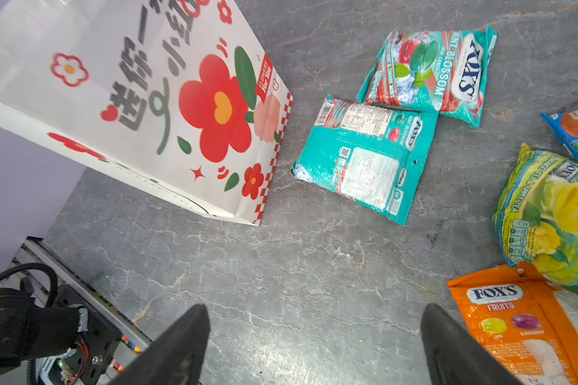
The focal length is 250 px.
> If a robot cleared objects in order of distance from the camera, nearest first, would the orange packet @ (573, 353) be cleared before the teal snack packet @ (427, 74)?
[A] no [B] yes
[B]
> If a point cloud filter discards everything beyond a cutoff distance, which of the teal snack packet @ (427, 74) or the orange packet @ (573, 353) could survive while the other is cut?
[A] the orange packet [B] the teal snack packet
[A]
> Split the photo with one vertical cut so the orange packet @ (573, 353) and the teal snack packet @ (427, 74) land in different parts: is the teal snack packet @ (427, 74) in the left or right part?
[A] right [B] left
[B]
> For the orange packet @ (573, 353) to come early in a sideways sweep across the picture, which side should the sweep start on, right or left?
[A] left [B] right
[B]
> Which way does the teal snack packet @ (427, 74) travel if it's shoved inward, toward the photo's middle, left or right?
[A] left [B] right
[A]
